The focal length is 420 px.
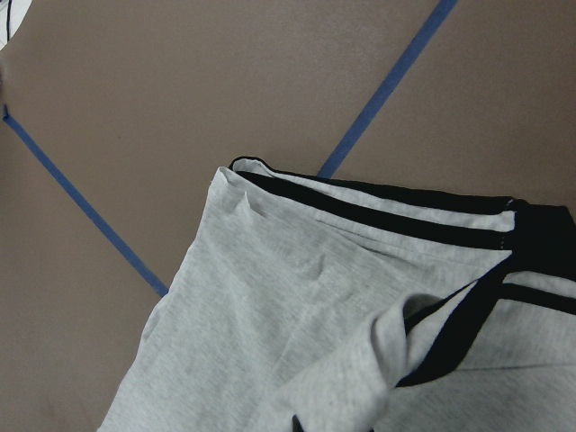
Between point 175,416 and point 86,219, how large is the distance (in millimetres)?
196

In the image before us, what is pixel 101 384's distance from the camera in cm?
36.9

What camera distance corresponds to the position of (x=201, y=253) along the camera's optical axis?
32.9cm

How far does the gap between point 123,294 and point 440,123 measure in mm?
292

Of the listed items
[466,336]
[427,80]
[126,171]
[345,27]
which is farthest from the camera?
[126,171]

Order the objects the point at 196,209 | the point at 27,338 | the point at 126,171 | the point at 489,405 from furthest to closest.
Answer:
1. the point at 27,338
2. the point at 126,171
3. the point at 196,209
4. the point at 489,405

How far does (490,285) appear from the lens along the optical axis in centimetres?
23.2

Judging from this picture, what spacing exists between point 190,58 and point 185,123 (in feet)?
0.185

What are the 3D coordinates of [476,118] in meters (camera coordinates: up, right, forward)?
(0.059, 0.115, 0.256)

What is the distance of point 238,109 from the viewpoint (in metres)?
0.331

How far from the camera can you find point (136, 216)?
36.7cm

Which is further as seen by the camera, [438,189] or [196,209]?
[196,209]

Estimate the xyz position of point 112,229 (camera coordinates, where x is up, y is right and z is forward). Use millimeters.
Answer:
(-13, -160, 377)

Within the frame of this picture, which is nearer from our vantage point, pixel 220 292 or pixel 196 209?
pixel 220 292

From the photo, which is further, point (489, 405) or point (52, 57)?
point (52, 57)

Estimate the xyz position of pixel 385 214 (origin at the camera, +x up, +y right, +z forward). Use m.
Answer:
(0.000, 0.063, 0.272)

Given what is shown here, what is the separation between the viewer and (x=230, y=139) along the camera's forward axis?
0.332 meters

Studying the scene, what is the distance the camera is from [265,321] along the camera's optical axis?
301 mm

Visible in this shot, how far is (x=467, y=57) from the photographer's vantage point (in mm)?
261

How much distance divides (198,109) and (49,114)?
0.622ft

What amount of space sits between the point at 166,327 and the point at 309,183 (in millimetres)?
165

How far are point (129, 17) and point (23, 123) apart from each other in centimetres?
16.9

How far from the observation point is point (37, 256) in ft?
1.371
